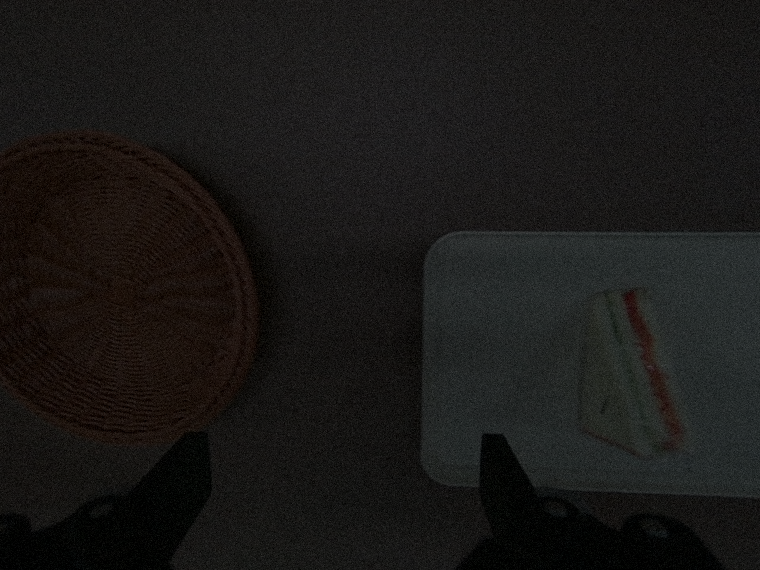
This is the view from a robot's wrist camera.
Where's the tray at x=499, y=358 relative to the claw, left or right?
right

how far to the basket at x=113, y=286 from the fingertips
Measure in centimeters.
39.0 cm

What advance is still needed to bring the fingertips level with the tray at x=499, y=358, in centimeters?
28.1 cm

